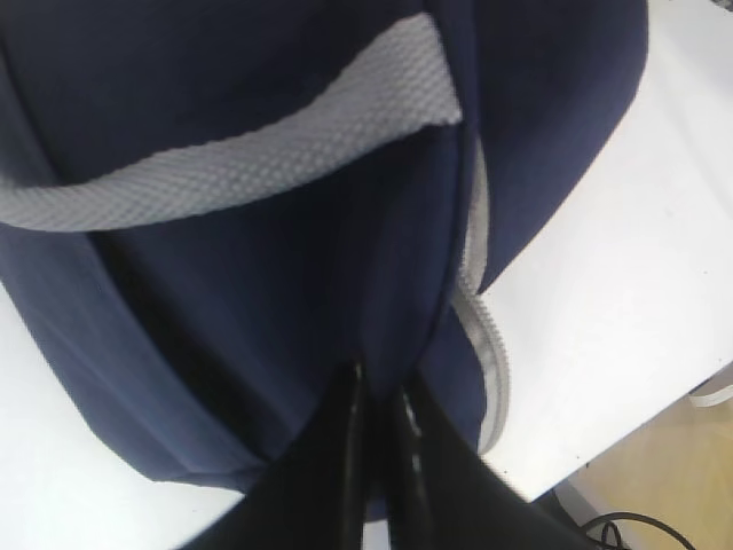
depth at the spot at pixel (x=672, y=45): 35.5cm.
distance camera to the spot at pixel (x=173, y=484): 26.6cm.
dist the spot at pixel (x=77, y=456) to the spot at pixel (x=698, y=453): 167.1cm.
